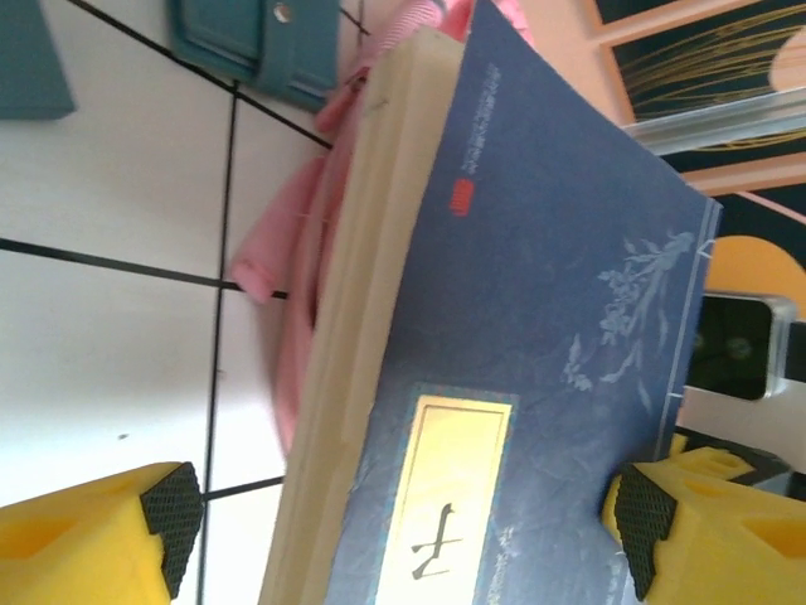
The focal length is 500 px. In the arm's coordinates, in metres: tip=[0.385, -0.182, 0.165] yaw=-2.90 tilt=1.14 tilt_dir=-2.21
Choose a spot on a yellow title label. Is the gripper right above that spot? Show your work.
Yellow title label: at (441, 492)
Going straight down, the gripper lands at: (384, 484)
Offset right in the image ~ 0.016 m
Offset up in the image ~ -0.004 m
Image right, in the arm's axes = (cos(yaw), sin(yaw)) = (cos(-2.90), sin(-2.90)) = (-0.971, -0.239)
Image up, in the arm's axes = (-sin(yaw), cos(yaw)) = (0.239, -0.971)
Move = offset right * image right + offset up * image up = 0.016 * (-0.971, -0.239) + (-0.004) * (0.239, -0.971) = (-0.016, 0.000) m
New position = tip + move = (0.385, -0.182) + (-0.016, 0.000) = (0.369, -0.182) m
Distance to move = sqrt((-0.016)**2 + 0.000**2) = 0.016 m
Lined up (within 0.02 m)? 0.016 < 0.02, so yes
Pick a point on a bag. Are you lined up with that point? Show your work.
Bag: at (283, 240)
Going straight down, the gripper lands at: (384, 484)
Offset right in the image ~ 0.109 m (as if seen from straight overhead; perspective puts the point's pixel left of the landing spot)
Offset up in the image ~ 0.097 m
Image right, in the arm's axes = (cos(yaw), sin(yaw)) = (cos(-2.90), sin(-2.90)) = (-0.971, -0.239)
Image up, in the arm's axes = (-sin(yaw), cos(yaw)) = (0.239, -0.971)
Move = offset right * image right + offset up * image up = 0.109 * (-0.971, -0.239) + 0.097 * (0.239, -0.971) = (-0.083, -0.120) m
New position = tip + move = (0.385, -0.182) + (-0.083, -0.120) = (0.302, -0.302) m
Distance to move = sqrt((-0.083)**2 + (-0.120)**2) = 0.146 m
Lined up (within 0.02 m)? 0.146 >= 0.02, so no
